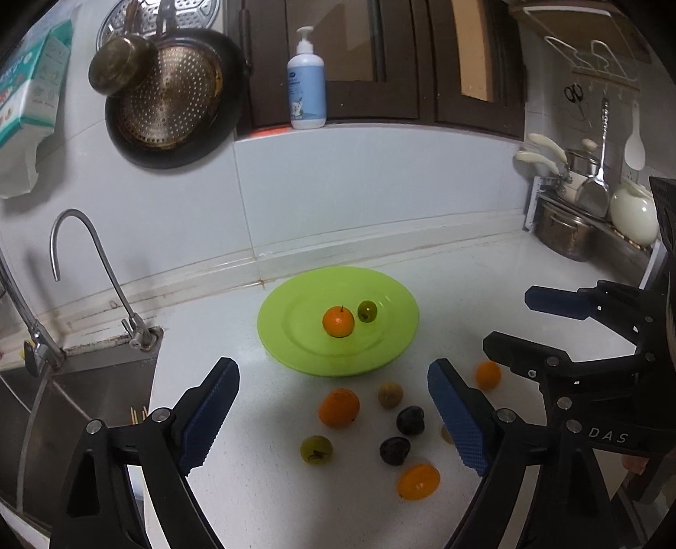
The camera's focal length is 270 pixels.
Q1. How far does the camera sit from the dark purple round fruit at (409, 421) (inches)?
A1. About 8.4 inches

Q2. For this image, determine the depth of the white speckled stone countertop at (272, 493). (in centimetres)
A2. About 17.2 centimetres

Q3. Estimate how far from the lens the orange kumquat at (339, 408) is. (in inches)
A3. About 8.6 inches

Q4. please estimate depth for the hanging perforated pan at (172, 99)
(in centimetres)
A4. About 24.3 centimetres

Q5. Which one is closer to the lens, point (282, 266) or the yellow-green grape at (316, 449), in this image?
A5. The yellow-green grape at (316, 449)

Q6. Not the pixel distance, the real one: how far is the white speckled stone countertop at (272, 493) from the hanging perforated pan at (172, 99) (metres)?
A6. About 0.462 metres

